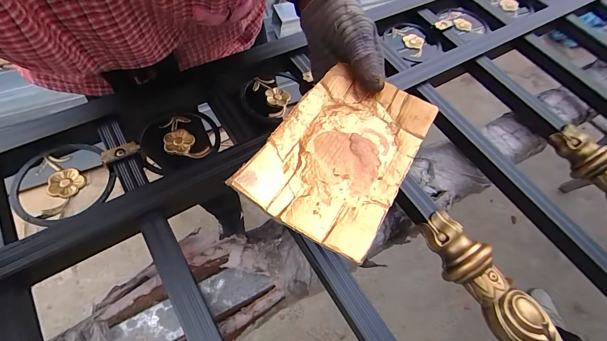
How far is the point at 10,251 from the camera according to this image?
0.939ft

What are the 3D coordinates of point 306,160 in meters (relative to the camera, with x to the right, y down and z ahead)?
(0.003, -0.008, 0.257)

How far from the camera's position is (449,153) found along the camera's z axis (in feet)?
1.44

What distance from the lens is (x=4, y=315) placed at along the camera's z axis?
10.57 inches

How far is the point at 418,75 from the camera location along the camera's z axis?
1.516ft

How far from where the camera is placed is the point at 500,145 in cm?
45.6

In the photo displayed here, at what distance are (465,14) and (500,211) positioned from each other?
0.82 meters

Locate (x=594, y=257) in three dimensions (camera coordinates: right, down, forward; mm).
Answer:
(307, 92, 329)

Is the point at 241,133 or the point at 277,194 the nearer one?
the point at 277,194

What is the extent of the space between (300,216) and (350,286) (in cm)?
12.1

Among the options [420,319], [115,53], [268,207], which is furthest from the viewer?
[420,319]

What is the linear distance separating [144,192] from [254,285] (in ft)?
0.50

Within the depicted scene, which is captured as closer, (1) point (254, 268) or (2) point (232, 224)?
(1) point (254, 268)

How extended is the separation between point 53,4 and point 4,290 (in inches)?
9.86

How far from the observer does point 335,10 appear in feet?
0.95

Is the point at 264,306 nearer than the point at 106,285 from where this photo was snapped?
Yes

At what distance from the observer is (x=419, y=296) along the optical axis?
1065 millimetres

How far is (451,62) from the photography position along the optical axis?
480 mm

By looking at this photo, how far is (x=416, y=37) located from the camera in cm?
52.7

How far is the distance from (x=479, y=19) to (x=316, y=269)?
544mm

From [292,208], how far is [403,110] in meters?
0.14

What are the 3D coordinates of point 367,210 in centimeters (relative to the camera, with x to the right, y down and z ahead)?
(4.9, 3.0, 23.7)

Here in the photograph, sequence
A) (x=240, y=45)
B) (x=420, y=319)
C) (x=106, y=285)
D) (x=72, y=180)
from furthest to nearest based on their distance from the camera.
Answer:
1. (x=420, y=319)
2. (x=106, y=285)
3. (x=240, y=45)
4. (x=72, y=180)
